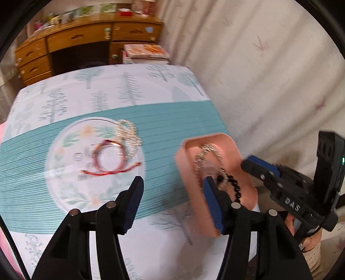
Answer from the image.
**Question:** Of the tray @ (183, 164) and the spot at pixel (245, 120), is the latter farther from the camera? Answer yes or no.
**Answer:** yes

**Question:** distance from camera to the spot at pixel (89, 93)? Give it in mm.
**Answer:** 265

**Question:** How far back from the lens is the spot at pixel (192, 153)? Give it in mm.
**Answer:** 272

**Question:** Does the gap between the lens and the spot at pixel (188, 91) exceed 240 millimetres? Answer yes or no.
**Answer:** yes

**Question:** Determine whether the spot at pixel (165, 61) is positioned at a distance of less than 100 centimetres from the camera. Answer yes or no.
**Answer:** yes

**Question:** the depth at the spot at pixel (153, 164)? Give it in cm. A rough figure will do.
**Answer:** 24

